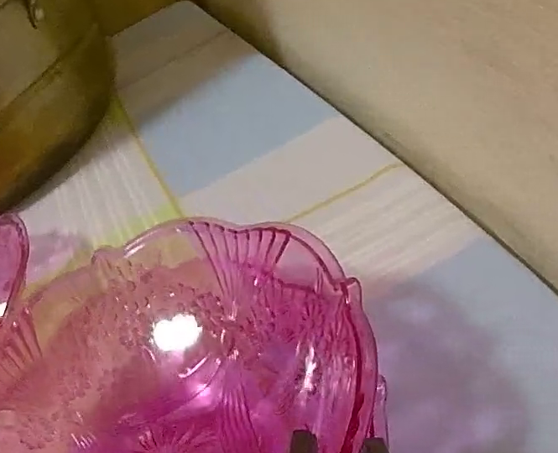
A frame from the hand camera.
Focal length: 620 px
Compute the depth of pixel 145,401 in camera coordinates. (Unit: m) About 0.206 m.
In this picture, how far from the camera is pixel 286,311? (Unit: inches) About 7.5 in.
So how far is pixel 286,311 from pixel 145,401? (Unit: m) About 0.061 m.
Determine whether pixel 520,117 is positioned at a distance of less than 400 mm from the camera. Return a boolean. True
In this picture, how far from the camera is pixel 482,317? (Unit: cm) About 24.7 cm.
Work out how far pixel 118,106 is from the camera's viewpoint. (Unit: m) About 0.532 m.
